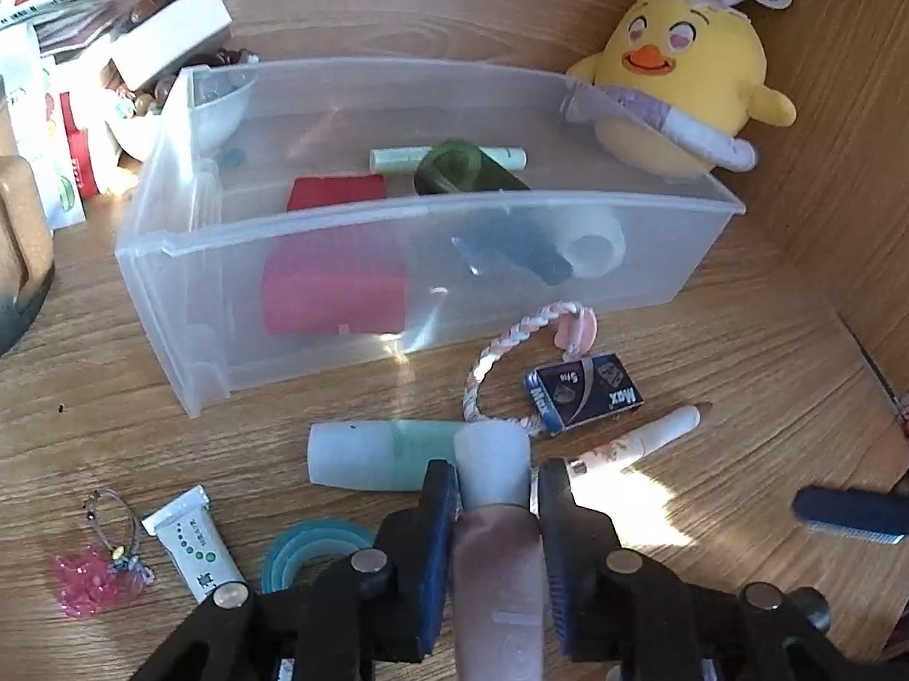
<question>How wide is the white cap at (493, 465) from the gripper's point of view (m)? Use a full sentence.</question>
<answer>The real-world width of the white cap at (493, 465) is close to 0.018 m.</answer>
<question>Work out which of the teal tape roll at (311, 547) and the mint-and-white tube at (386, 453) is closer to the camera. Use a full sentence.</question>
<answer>Out of the teal tape roll at (311, 547) and the mint-and-white tube at (386, 453), closest to the camera is the teal tape roll.</answer>
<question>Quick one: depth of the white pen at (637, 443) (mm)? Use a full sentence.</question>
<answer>The depth of the white pen at (637, 443) is 171 mm.</answer>
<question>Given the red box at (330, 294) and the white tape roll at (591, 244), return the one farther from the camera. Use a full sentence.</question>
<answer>Looking at the red box at (330, 294) and the white tape roll at (591, 244), the one further back is the white tape roll.</answer>
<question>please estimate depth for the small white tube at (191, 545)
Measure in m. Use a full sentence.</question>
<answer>From the lens, the small white tube at (191, 545) is about 0.105 m away.</answer>
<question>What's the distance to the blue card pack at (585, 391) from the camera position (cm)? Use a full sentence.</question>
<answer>The distance from the camera to the blue card pack at (585, 391) is 18.0 cm.</answer>
